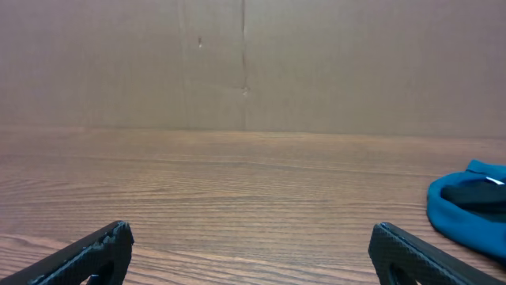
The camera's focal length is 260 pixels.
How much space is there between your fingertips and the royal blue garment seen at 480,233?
34.3 cm.
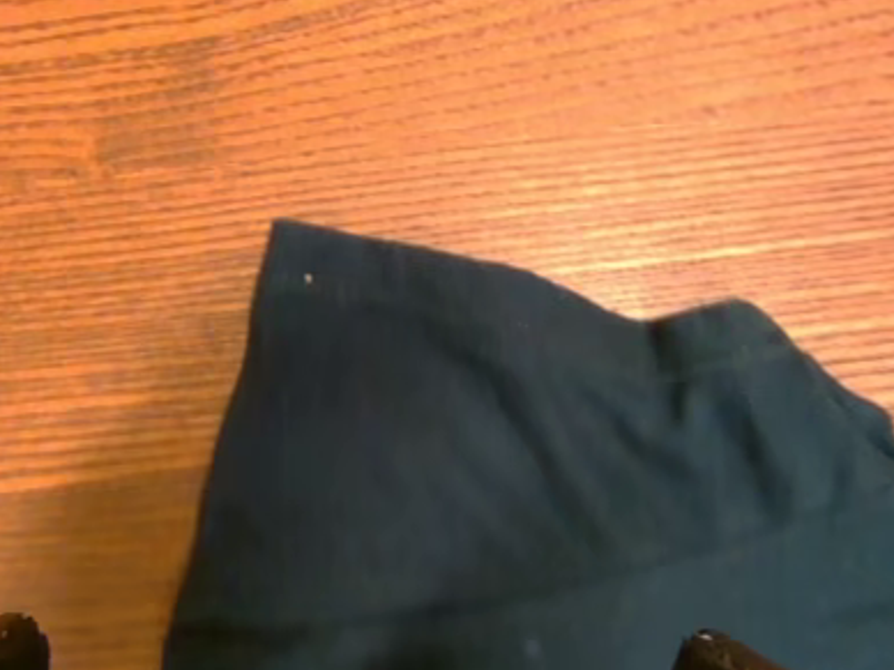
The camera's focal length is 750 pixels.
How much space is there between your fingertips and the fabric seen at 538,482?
10.5 cm.
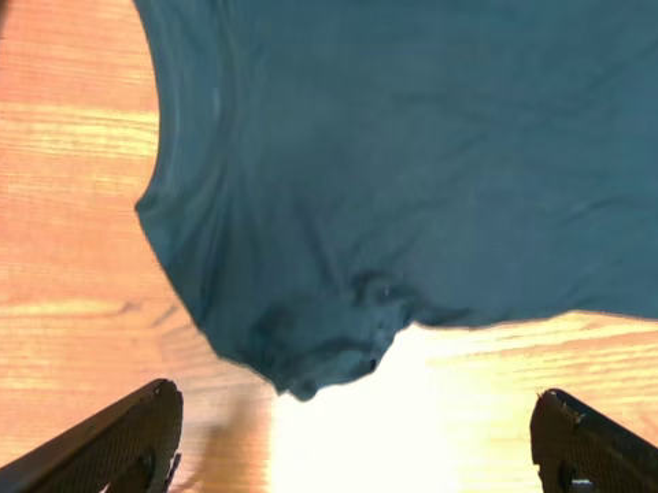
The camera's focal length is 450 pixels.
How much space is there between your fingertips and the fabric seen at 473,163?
34.3 cm.
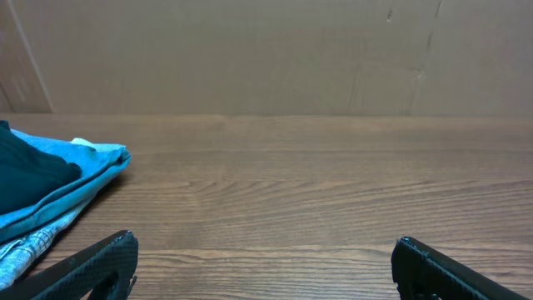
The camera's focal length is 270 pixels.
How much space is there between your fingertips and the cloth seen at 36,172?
31.5 cm.
